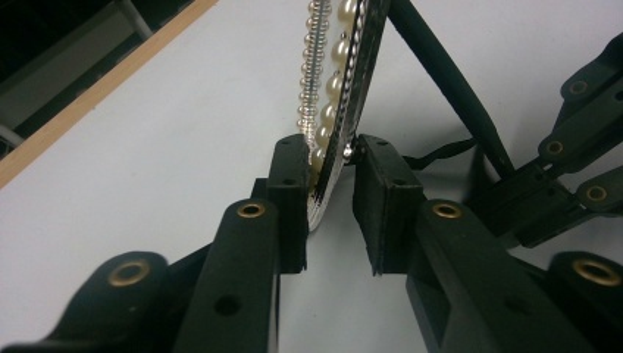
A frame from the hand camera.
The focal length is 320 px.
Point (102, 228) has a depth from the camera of 8.6 inches.
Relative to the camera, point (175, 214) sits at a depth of 8.2 inches.
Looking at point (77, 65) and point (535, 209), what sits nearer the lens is point (535, 209).
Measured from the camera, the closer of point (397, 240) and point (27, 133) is point (397, 240).
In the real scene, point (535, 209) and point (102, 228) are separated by 9.8 inches, point to point.
